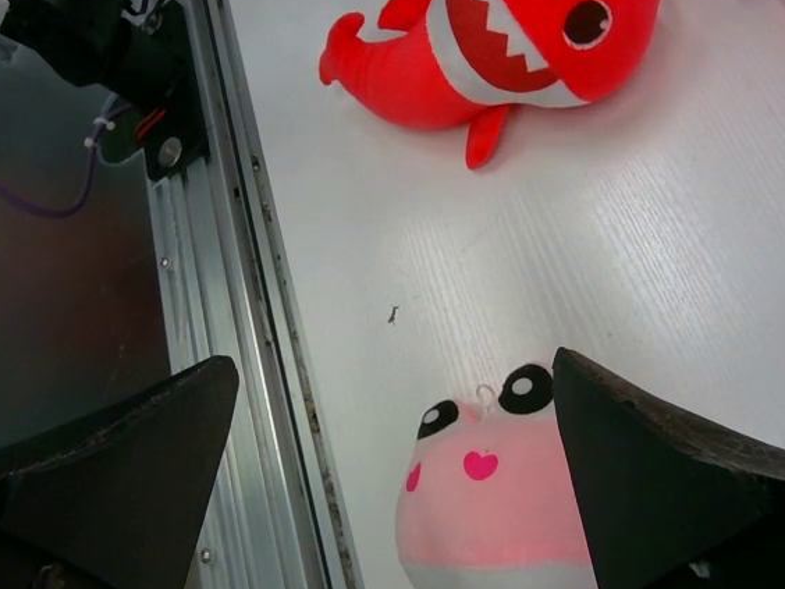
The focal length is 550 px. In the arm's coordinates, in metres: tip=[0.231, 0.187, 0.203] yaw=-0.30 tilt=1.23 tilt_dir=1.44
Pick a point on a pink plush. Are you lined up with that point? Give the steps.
Pink plush: pixel (490, 540)
Going straight down, the gripper lands at: (516, 411)
Error right in the image ≈ -0.009 m
Error up in the image ≈ -0.054 m
Image right, in the arm's axes = (cos(yaw), sin(yaw)) = (cos(-0.30), sin(-0.30)) = (0.955, -0.296)
Image up, in the arm's axes = (-sin(yaw), cos(yaw)) = (0.296, 0.955)
Move = error right × image right + error up × image up = -0.009 × (0.955, -0.296) + (-0.054) × (0.296, 0.955) = (-0.025, -0.049) m
New position = tip + move = (0.231, 0.187) + (-0.025, -0.049) = (0.206, 0.138) m
Length of the move = √((-0.025)² + (-0.049)²) = 0.055 m
Lined up (within 0.02 m)? 0.055 ≥ 0.02, so no
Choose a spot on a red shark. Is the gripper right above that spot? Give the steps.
Red shark: pixel (546, 32)
Going straight down, the gripper lands at: (516, 411)
Error right in the image ≈ 0.036 m
Error up in the image ≈ 0.177 m
Image right, in the arm's axes = (cos(yaw), sin(yaw)) = (cos(-0.30), sin(-0.30)) = (0.955, -0.296)
Image up, in the arm's axes = (-sin(yaw), cos(yaw)) = (0.296, 0.955)
Move = error right × image right + error up × image up = 0.036 × (0.955, -0.296) + 0.177 × (0.296, 0.955) = (0.087, 0.158) m
New position = tip + move = (0.231, 0.187) + (0.087, 0.158) = (0.318, 0.345) m
Length of the move = √(0.087² + 0.158²) = 0.180 m
Lined up (within 0.02 m)? 0.180 ≥ 0.02, so no
